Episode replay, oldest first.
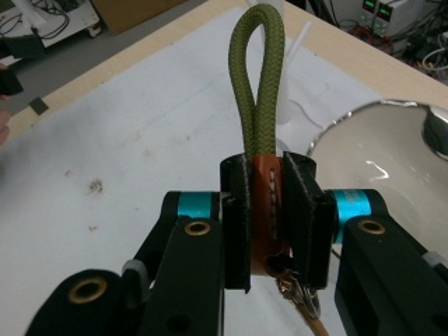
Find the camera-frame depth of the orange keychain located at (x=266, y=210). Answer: about 94 millimetres
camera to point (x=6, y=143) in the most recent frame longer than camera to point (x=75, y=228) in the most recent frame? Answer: yes
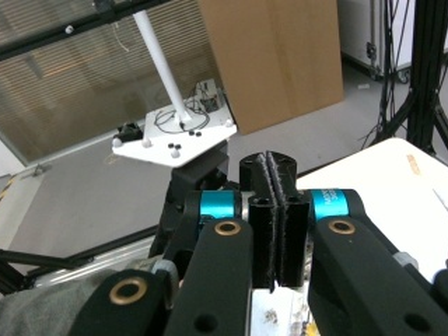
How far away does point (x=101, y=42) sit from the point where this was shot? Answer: about 2212 millimetres
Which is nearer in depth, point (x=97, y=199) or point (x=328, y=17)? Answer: point (x=328, y=17)
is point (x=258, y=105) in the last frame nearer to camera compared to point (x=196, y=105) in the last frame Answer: yes
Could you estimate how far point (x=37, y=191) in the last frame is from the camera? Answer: about 2346 millimetres
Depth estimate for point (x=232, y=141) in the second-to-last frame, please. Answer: about 366 millimetres
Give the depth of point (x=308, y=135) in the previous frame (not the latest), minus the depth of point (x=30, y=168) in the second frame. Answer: -2368 millimetres
